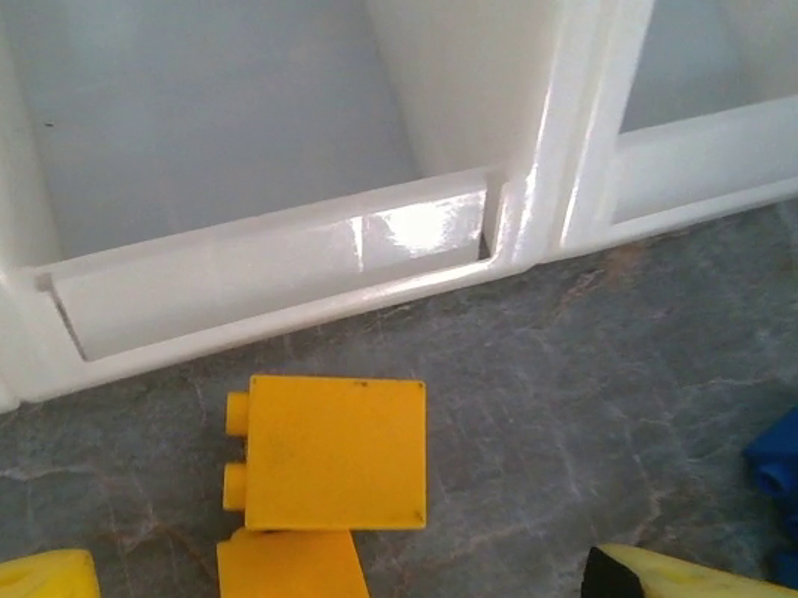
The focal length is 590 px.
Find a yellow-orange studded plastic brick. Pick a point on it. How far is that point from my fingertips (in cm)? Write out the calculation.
Where the fingertips would meet: at (334, 577), depth ≈ 9.4 cm
Yellow-orange studded plastic brick: at (336, 444), depth ≈ 12.5 cm
Ahead = object depth - fingertip depth = 12.5 - 9.4 = 3.1 cm
Right of the fingertips ≈ 0.1 cm
Down from the fingertips ≈ -1.7 cm
Distance = sqrt(ahead^2 + right^2 + down^2) = sqrt(3.1^2 + 0.1^2 + (-1.7)^2) = 3.5 cm
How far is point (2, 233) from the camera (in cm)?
10.1
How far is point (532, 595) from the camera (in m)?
0.159
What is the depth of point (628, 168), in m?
0.135
